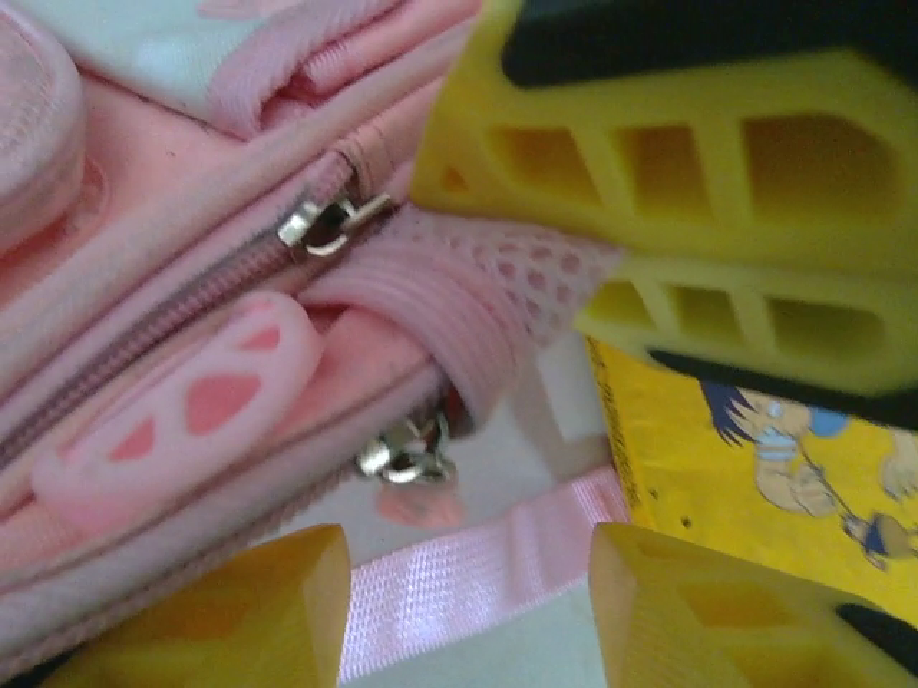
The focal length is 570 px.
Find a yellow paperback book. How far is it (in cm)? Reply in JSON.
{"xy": [795, 488], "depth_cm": 16.3}
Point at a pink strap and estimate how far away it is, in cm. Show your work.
Location: (435, 594)
Edges: (458, 532), (496, 624)
Size in pixels = sqrt((496 - 458)^2 + (624 - 532)^2) = 100 px
Actual size ≈ 2.5 cm
Depth = focal length * actual size / size in pixels = 570 * 2.5 / 100 = 14.2 cm
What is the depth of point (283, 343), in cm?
6.2
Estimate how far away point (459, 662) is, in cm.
14.5
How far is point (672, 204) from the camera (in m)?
0.050
